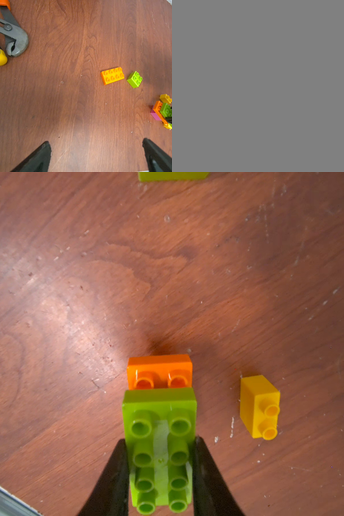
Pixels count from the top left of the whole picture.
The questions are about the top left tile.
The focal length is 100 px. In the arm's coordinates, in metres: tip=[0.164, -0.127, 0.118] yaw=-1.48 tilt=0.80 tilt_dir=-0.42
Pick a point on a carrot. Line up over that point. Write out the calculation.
Carrot: at (162, 111)
Where the gripper would land: (73, 126)
Error right in the picture ≈ 0.245 m
Error up in the picture ≈ 0.024 m
Picture right, in the arm's axes = (cos(yaw), sin(yaw)) = (cos(-1.48), sin(-1.48)) = (0.091, -0.996)
Picture up, in the arm's axes = (-sin(yaw), cos(yaw)) = (0.996, 0.091)
Move = error right · picture right + error up · picture up = 0.245 · (0.091, -0.996) + 0.024 · (0.996, 0.091) = (0.046, -0.242) m
Target = tip + move = (0.164, -0.127) + (0.046, -0.242) = (0.210, -0.369) m
Distance to move = √(0.046² + (-0.242)²) = 0.246 m
Lined up already (within 0.02 m)? 0.246 ≥ 0.02, so no
